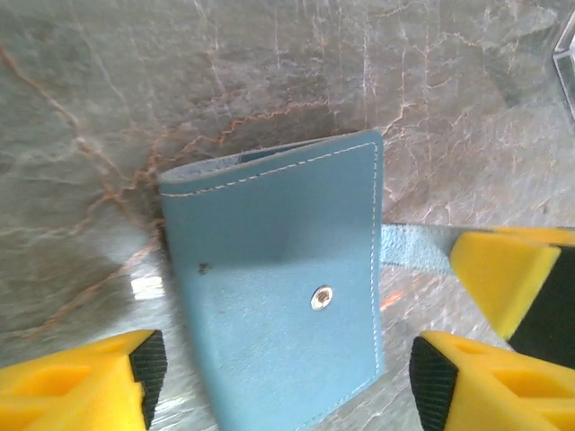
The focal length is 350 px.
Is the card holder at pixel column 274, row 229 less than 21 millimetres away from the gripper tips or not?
No.
